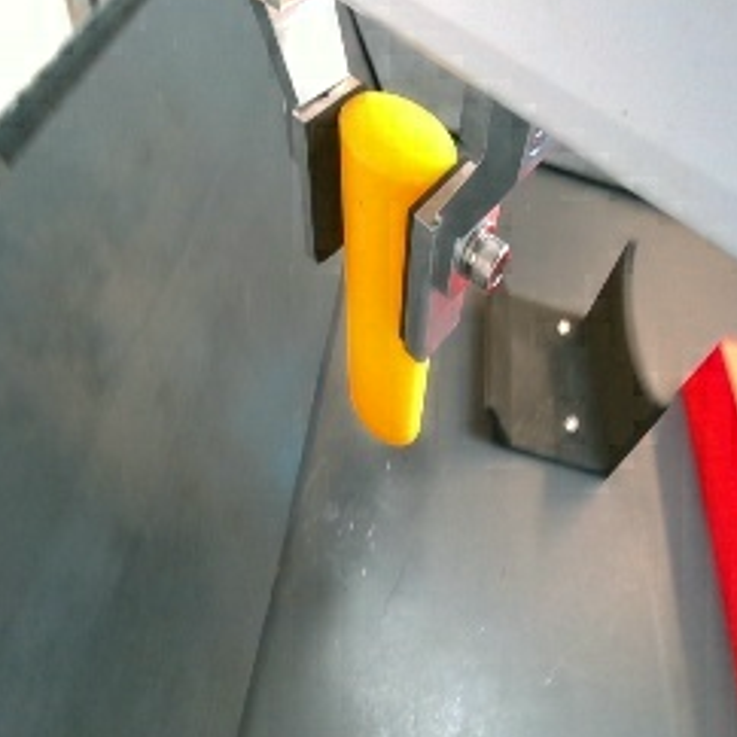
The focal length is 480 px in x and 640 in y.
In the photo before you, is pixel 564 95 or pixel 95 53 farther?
pixel 95 53

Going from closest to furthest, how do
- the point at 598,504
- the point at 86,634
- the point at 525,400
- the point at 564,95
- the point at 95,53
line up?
the point at 564,95
the point at 86,634
the point at 95,53
the point at 598,504
the point at 525,400

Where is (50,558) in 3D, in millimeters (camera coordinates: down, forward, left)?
(60, 193, 133)

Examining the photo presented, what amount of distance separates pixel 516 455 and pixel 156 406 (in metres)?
0.251

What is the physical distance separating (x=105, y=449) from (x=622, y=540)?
1.092ft

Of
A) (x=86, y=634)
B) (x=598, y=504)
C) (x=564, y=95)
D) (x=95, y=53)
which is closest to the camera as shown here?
(x=564, y=95)

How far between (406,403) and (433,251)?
0.068 m

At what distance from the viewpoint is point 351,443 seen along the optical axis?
1.125 ft

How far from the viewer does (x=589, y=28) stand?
6.2 centimetres

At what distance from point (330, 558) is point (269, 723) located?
0.078 meters

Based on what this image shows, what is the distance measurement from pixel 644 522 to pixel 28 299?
394 mm

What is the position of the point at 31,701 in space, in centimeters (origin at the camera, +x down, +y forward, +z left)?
(9.7, 17.9, 13.0)

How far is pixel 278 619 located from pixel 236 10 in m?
0.335

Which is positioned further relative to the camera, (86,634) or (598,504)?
(598,504)

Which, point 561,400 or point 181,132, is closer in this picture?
point 181,132

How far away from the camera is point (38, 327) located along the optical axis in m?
0.207

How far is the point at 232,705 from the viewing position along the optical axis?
24.3 cm

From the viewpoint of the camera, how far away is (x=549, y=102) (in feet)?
0.226

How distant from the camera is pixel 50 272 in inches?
8.52

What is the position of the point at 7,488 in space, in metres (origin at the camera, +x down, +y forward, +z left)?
(0.036, 0.186, 0.146)

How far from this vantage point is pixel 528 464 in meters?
0.357

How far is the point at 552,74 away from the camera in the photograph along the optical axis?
6.7 cm

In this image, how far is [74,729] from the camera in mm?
188
